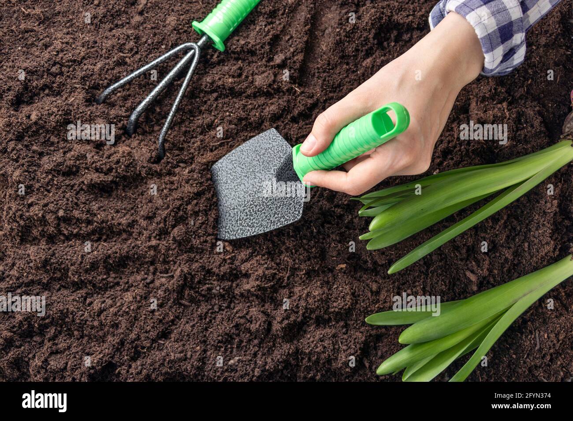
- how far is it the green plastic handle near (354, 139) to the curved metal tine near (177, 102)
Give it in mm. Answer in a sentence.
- Taking depth into account, the green plastic handle near (354, 139) and the curved metal tine near (177, 102) are 173 millimetres apart.
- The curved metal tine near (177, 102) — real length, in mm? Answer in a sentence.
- In the real world, the longest dimension of the curved metal tine near (177, 102) is about 93 millimetres.
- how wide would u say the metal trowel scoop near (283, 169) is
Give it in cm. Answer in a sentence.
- A gripper closing on the metal trowel scoop near (283, 169) needs an opening of about 6.7 centimetres.
